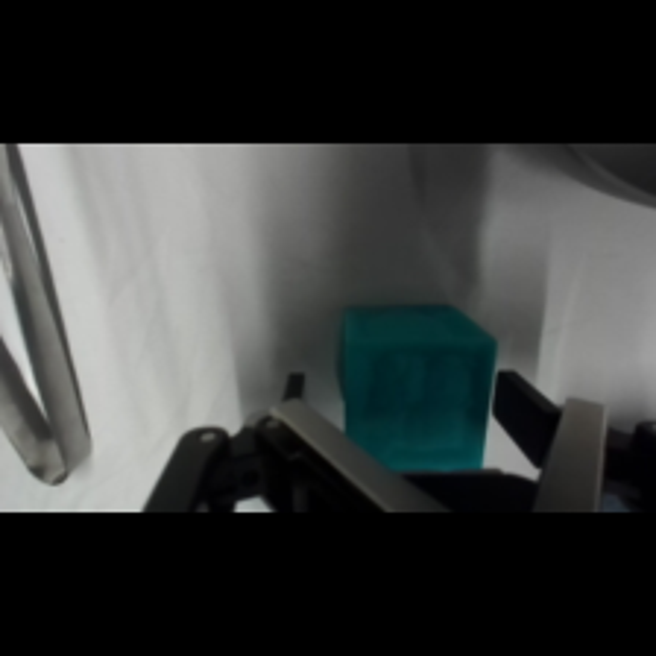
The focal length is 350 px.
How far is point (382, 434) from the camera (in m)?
0.144
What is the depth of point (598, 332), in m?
0.176
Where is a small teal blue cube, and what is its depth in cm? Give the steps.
Location: (417, 385)
Opposite edges: (344, 390), (490, 390)
Apparent size = 490 − 344 = 146 px
True size ≈ 5.7 cm
Distance = focal length × true size / apparent size = 350 × 5.7 / 146 = 13.7 cm
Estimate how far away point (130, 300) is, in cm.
17.6
